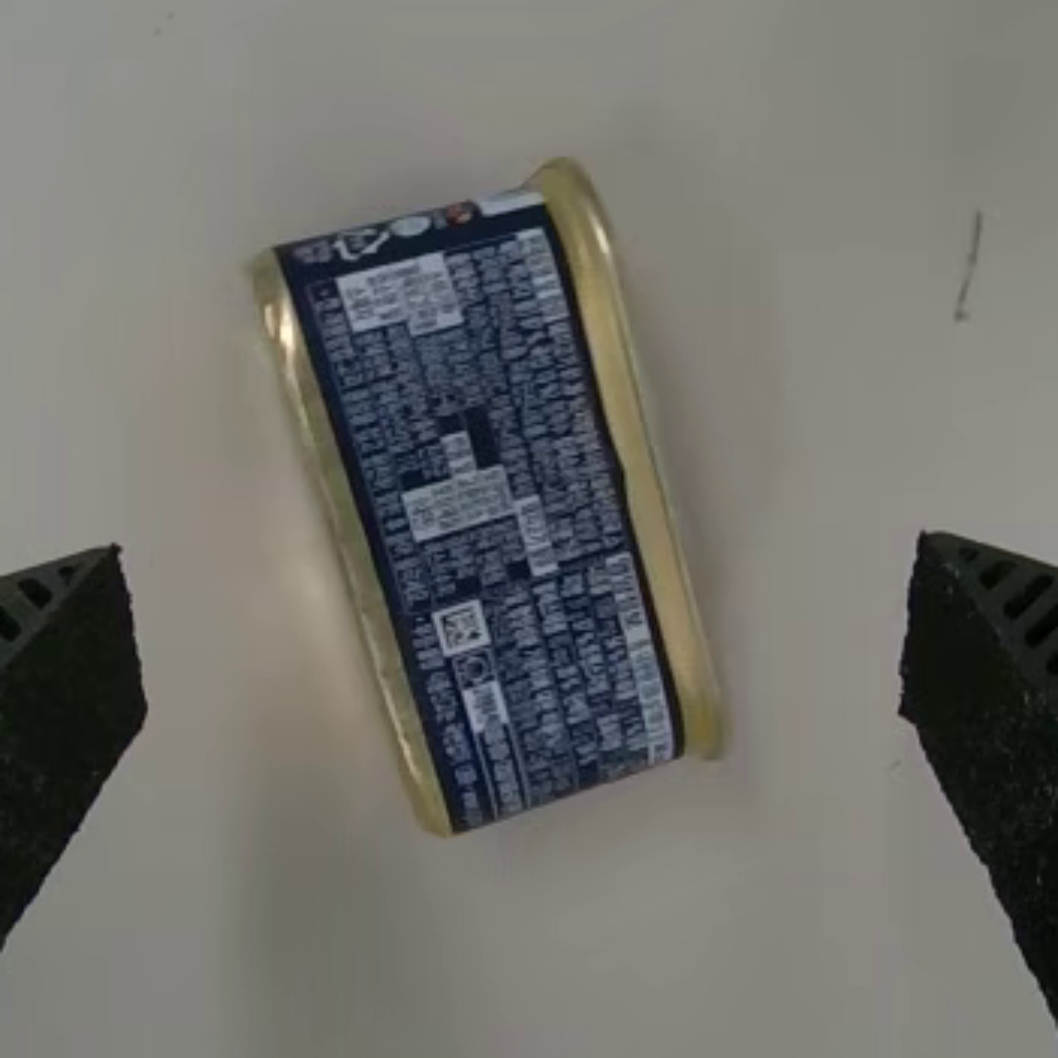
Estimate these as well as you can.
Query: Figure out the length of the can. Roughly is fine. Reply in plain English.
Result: A ruler laid along the can would read about 9 centimeters.
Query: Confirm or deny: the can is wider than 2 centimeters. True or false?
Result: True.
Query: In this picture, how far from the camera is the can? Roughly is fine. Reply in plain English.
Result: The camera sees the can at a depth of 17 centimeters.
